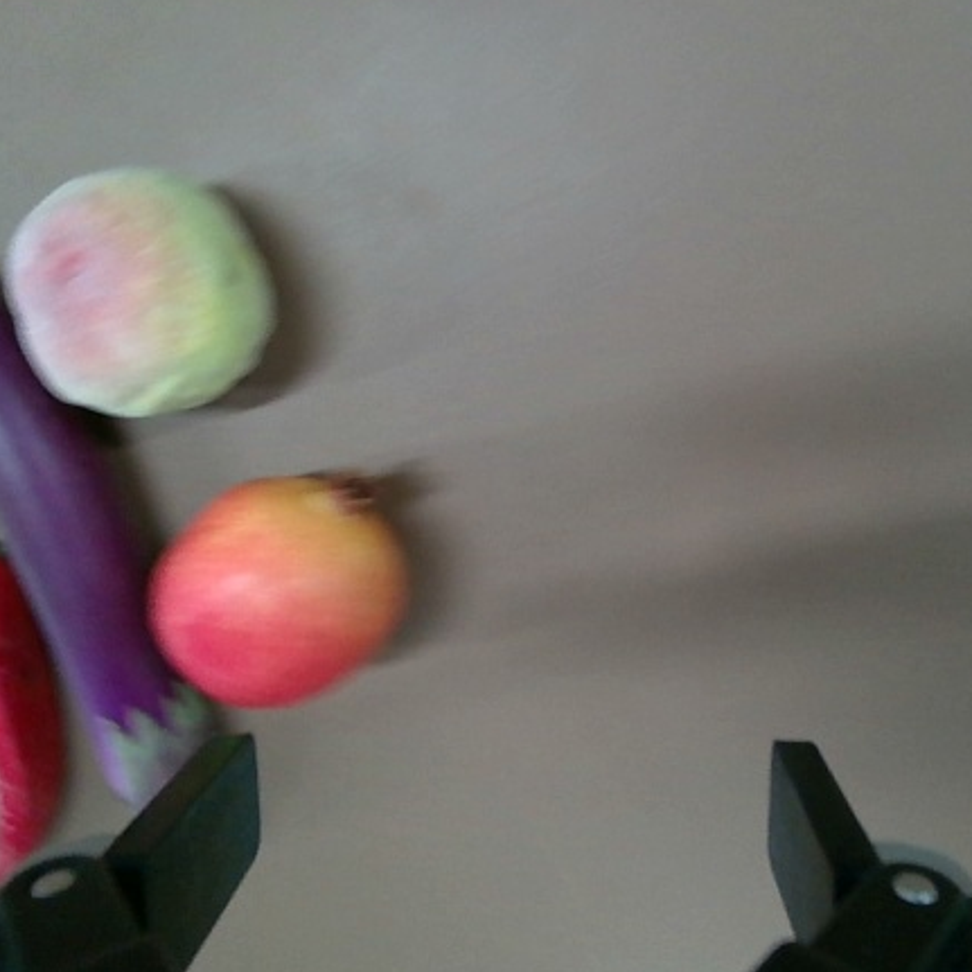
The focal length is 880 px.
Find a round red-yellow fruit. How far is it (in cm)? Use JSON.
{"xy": [280, 591], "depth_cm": 27.1}
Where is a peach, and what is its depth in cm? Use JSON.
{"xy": [138, 287], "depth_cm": 25.6}
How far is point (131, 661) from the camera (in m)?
0.314
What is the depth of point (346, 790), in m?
0.353
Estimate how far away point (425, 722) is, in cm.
34.4
